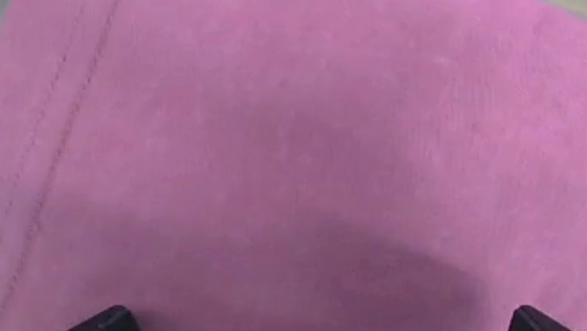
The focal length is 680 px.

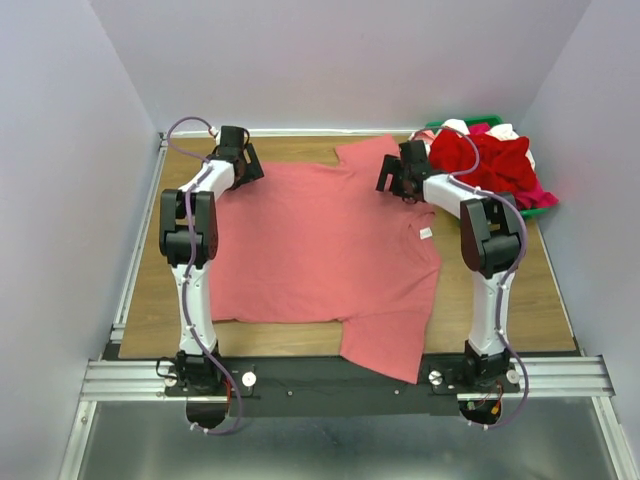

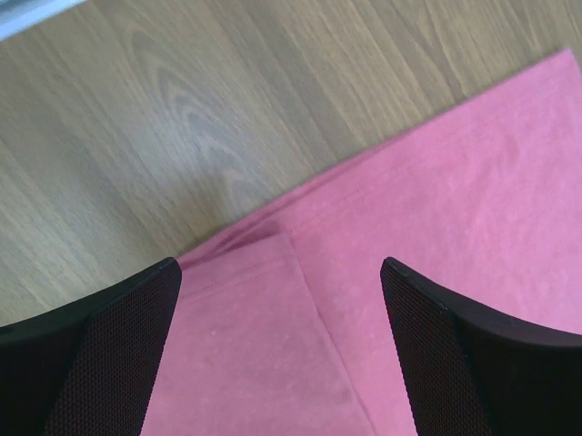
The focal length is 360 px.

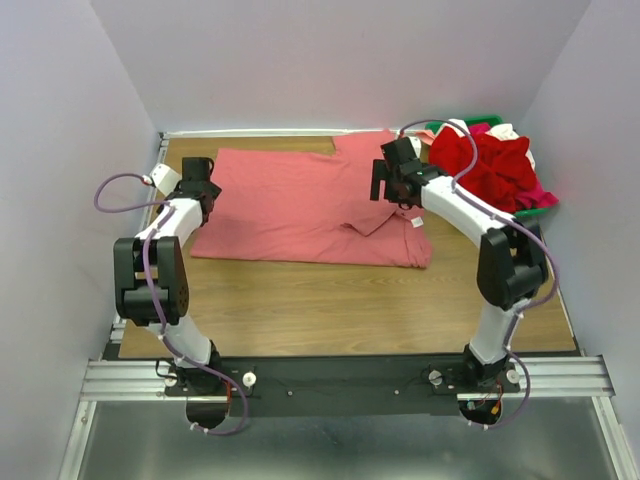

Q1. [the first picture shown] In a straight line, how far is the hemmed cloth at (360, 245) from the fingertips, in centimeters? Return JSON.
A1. {"value_cm": 2.0}

